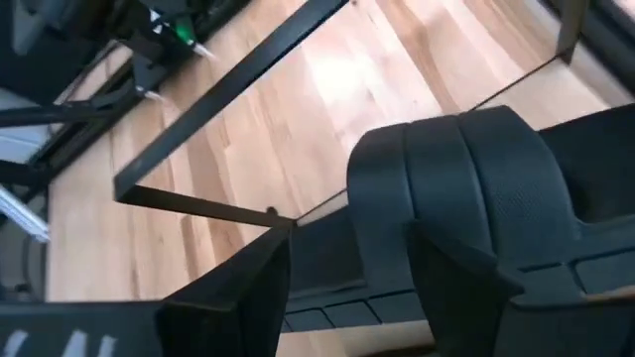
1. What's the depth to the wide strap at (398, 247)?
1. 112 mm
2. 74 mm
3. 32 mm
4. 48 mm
1
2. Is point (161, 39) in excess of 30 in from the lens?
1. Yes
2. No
2
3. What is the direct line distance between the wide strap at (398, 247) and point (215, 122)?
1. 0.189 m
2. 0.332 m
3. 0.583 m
2
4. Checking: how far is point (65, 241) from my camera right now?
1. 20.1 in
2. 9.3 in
1
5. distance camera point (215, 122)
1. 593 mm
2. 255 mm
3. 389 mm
3
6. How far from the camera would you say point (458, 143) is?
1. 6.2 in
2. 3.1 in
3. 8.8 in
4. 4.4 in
4
